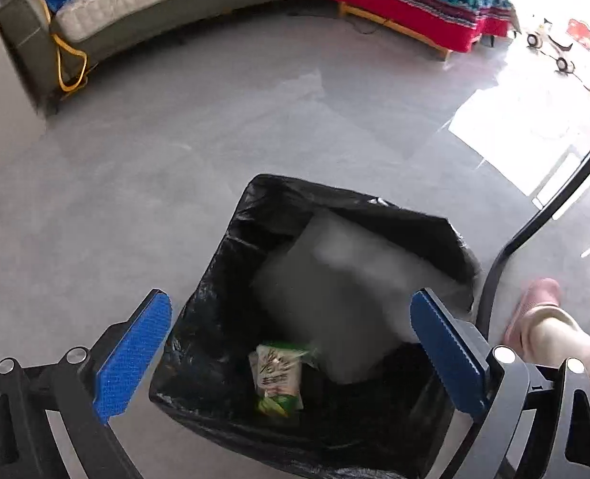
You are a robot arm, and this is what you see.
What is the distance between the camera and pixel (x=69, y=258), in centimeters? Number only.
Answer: 57.4
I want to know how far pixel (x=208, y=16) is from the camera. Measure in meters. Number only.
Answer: 1.028
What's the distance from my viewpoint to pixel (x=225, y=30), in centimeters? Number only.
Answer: 117.8
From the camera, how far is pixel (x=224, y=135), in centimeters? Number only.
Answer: 77.9
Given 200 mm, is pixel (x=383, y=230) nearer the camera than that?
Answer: no
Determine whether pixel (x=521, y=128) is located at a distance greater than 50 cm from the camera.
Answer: yes
